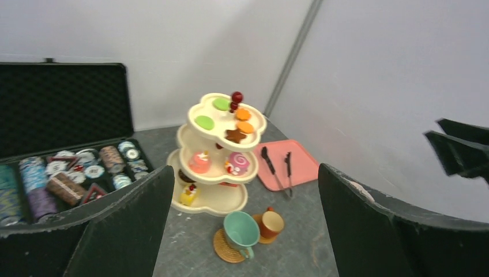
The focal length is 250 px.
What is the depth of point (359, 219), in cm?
9.4
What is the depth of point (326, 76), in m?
0.979
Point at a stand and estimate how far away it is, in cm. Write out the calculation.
Location: (213, 161)
Edges: (203, 212), (226, 95)
Size in the image = sqrt((226 - 203)^2 + (212 - 95)^2) = 119 px
Actual size: about 31.9 cm
Distance from the camera = focal length * actual size / size in the image = 250 * 31.9 / 119 = 67.0 cm
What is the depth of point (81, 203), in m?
0.529
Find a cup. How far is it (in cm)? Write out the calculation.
Location: (241, 230)
Edges: (241, 212), (241, 254)
Size in the image = 254 - 212 = 42 px
Actual size: about 10.0 cm
Distance from the camera = focal length * actual size / size in the image = 250 * 10.0 / 42 = 59.5 cm
